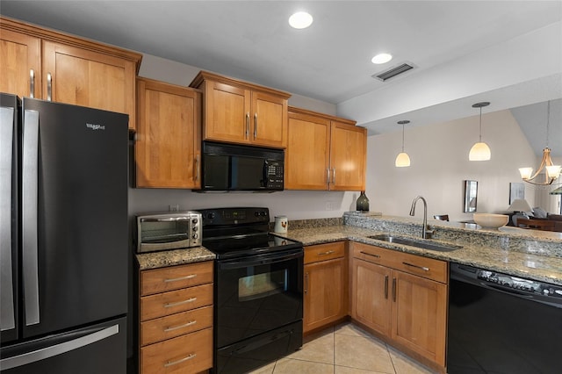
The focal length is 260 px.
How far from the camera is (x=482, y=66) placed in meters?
2.12

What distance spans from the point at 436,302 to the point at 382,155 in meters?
3.23

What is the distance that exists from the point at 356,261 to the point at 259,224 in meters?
1.04

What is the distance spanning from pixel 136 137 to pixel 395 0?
6.43 ft

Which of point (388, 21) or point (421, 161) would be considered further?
point (421, 161)

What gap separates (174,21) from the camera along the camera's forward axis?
1.81 meters

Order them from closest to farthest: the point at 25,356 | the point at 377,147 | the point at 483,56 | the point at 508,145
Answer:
the point at 25,356, the point at 483,56, the point at 377,147, the point at 508,145

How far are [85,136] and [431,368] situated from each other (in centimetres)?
288

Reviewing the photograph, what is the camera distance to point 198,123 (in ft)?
7.23

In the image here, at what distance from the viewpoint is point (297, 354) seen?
2260mm

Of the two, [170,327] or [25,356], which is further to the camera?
[170,327]

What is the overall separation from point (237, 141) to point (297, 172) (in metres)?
0.79

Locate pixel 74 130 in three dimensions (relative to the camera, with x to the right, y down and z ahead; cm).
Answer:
(-107, -29, 136)

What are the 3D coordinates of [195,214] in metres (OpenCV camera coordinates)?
(-0.69, 0.22, 2.10)

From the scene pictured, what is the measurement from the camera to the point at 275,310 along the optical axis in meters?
2.13

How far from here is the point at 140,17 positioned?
176 cm

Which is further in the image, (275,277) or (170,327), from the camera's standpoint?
(275,277)

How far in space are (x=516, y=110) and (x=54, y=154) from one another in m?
9.70

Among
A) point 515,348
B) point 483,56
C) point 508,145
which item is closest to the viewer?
point 515,348

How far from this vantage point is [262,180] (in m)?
2.51

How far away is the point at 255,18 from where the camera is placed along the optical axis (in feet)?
5.77

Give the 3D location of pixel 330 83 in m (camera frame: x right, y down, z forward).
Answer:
(0.54, -1.12, 2.85)

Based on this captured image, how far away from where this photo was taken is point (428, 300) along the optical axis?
79.2 inches
